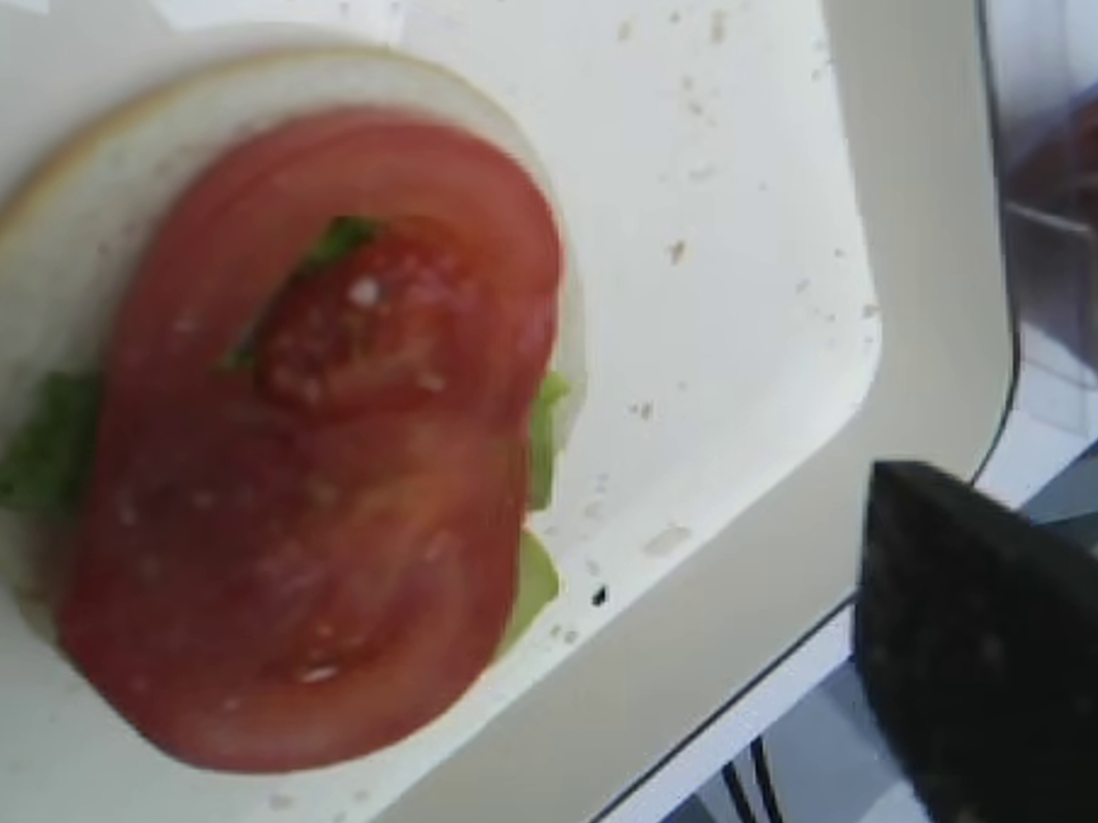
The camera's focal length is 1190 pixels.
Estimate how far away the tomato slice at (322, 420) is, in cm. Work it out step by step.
True span ≈ 8.8 cm
Endpoints: (254, 771), (382, 113)
Span in pixels = √((382 − 254)² + (771 − 113)²) = 670 px
Depth = focal length × true span ÷ span in pixels = 1190 × 8.8 ÷ 670 = 15.6 cm
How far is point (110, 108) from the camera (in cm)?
14.9
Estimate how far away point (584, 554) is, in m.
0.23
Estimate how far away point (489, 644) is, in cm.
17.0
